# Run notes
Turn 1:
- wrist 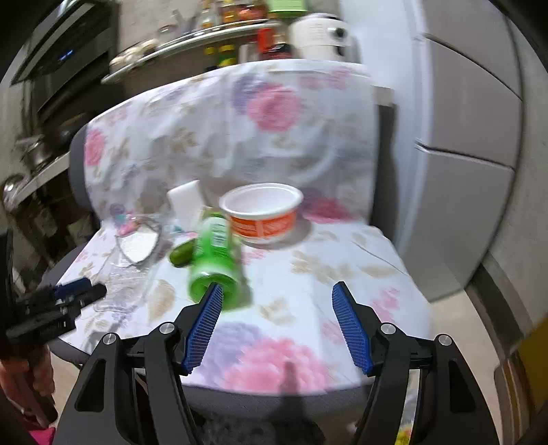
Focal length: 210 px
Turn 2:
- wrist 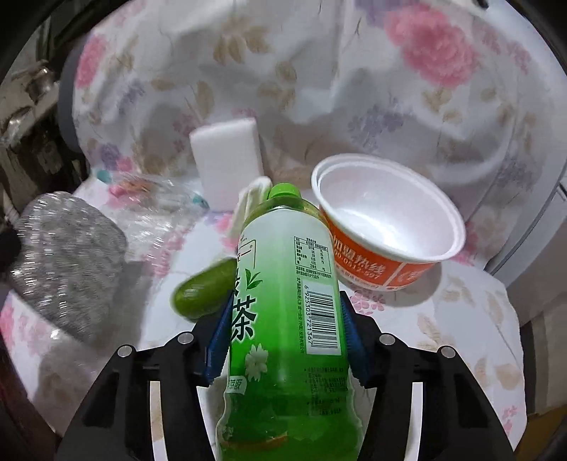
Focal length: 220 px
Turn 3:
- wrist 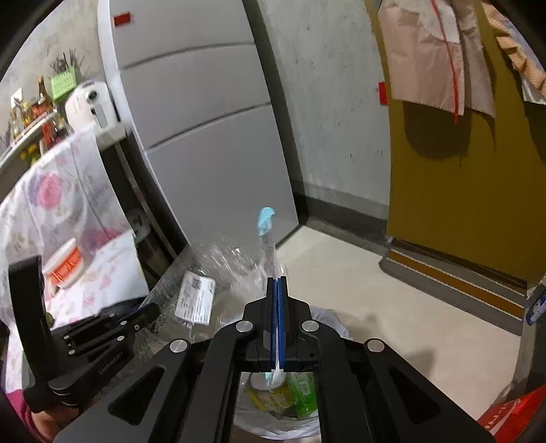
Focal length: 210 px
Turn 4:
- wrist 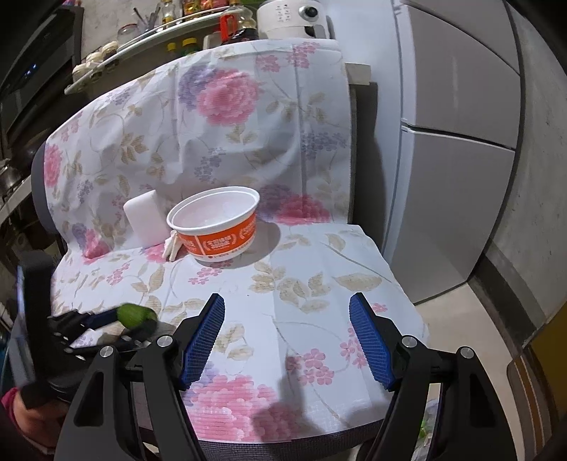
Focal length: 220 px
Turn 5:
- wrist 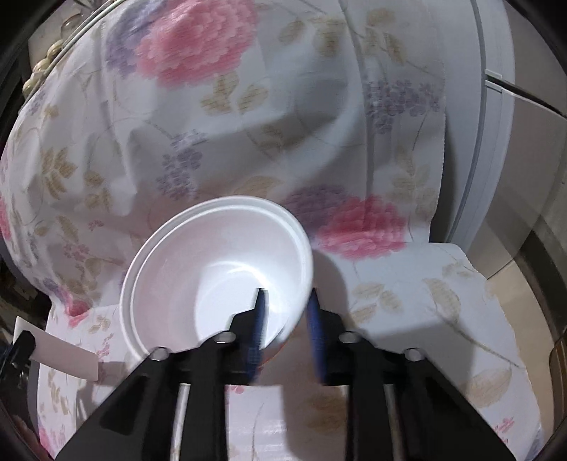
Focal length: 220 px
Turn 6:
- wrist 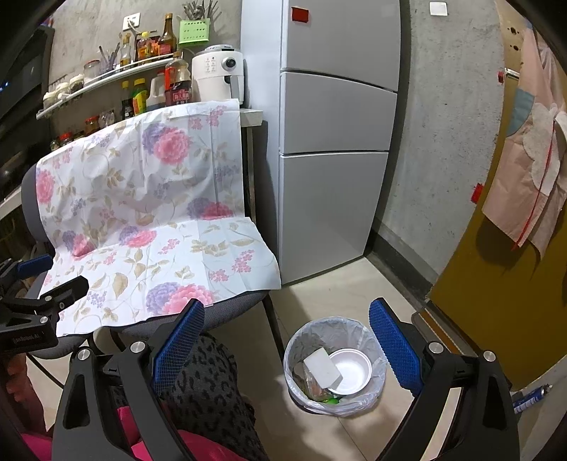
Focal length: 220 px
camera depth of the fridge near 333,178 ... 76.0 centimeters
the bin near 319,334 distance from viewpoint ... 58.1 centimeters
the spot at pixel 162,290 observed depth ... 39.7 centimeters
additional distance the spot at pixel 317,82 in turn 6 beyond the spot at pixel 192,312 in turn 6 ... 42.2 centimeters
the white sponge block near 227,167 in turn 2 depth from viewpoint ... 21.4 centimeters
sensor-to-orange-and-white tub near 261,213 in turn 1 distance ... 32.8 centimeters
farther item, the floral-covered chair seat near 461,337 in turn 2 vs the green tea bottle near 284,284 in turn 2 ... the floral-covered chair seat
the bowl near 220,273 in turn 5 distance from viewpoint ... 18.4 centimeters
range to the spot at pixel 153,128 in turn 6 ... 48.5 centimeters
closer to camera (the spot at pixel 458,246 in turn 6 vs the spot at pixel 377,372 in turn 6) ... the spot at pixel 377,372 in turn 6
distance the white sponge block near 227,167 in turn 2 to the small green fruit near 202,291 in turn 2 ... 13.5 centimeters
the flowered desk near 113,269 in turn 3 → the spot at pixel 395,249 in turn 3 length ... 92.3 centimeters
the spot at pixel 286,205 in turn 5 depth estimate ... 20.5 centimeters
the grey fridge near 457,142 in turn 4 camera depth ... 32.4 centimeters
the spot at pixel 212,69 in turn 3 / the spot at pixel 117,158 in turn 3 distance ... 43.2 centimeters
